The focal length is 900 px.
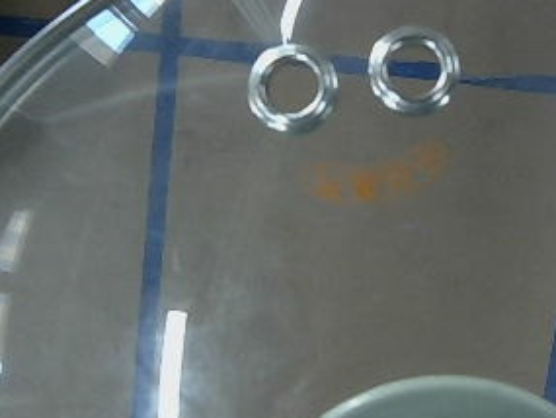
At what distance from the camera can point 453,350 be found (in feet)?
1.521

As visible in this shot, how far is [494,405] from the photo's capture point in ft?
0.504

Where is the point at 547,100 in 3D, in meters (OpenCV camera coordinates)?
(0.134, -0.054, 0.436)

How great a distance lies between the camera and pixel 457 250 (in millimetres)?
457

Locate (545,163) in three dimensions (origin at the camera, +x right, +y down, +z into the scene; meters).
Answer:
(0.138, -0.024, 0.454)

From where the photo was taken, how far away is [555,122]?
1.456ft

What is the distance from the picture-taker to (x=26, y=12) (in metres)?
0.476

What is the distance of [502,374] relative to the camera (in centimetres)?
48.2

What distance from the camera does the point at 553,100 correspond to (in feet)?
1.431

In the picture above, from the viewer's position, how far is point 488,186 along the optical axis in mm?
456

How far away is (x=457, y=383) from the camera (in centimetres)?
15.9

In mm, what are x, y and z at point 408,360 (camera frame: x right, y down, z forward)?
(63, 73, 431)
